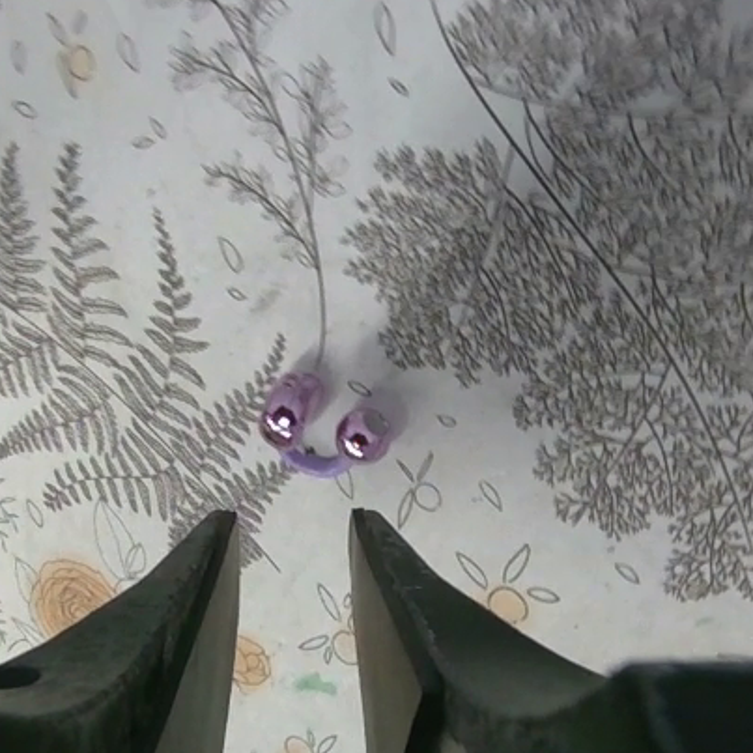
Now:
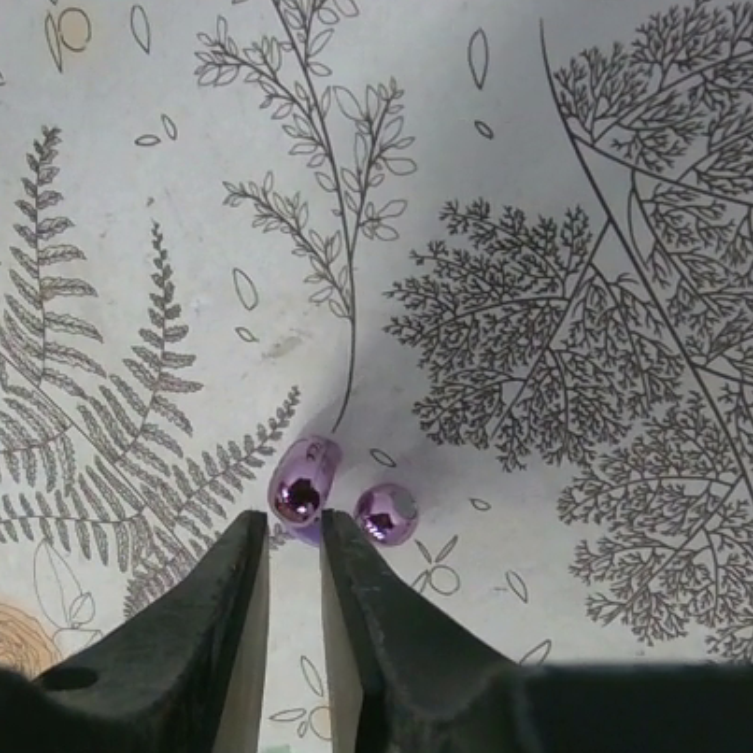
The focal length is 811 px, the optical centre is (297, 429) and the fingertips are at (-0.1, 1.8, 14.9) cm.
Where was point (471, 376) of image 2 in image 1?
[422, 304]
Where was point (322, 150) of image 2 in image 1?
[275, 127]
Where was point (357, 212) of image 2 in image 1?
[309, 174]
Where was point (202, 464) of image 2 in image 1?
[215, 413]
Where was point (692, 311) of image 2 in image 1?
[598, 217]
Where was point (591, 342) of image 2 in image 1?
[517, 259]
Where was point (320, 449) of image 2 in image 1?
[298, 380]
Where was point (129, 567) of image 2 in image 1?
[169, 515]
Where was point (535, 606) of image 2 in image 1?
[509, 513]
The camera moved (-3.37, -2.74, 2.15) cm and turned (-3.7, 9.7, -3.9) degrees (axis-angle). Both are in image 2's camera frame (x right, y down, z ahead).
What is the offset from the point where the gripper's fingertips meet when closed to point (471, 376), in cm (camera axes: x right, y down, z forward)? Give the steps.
Same point in image 1: (422, 304)
Lens distortion: small
Without the rotation = (422, 304) rotated by (3.7, -9.7, 3.9) degrees = (294, 256)
Parallax in x = 294 − 471 = -177 px
Pixels from centre = 294 − 297 = -3 px
Depth = (focal length × move right − pixels from centre × move ahead) / parallax = (811 × (-3.37) − (-3) × 2.15) / (-177) = (-2733.07 − (-6.45)) / (-177) = -2726.62 / (-177) = 15.4 cm
Right of the camera = (x − centre x) × depth / focal length = (471 − 297) × 15.4 / 811 = 3.3 cm
Down from the camera = (y − centre y) × depth / focal length = (376 − 429) × 15.4 / 811 = -1.0 cm
Offset = (right, down, depth) − fingertips = (3.3, -1.0, 15.4) − (-0.1, 1.8, 14.9) = (3.4, -2.8, 0.5) cm
Between the fingers? no
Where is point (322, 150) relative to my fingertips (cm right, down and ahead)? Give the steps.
Same point in image 1: (275, 127)
Lens distortion: small
Without the rotation = (275, 127) rotated by (3.7, -9.7, 3.9) degrees = (157, 54)
Parallax in x = 157 − 322 = -165 px
Pixels from centre = 157 − 297 = -140 px
Depth = (focal length × move right − pixels from centre × move ahead) / parallax = (811 × (-3.37) − (-140) × 2.15) / (-165) = (-2733.07 − (-301)) / (-165) = -2432.07 / (-165) = 14.7 cm
Right of the camera = (x − centre x) × depth / focal length = (322 − 297) × 14.7 / 811 = 0.5 cm
Down from the camera = (y − centre y) × depth / focal length = (150 − 429) × 14.7 / 811 = -5.1 cm
Offset = (right, down, depth) − fingertips = (0.5, -5.1, 14.7) − (-0.1, 1.8, 14.9) = (0.6, -6.9, -0.2) cm
Between the fingers? no
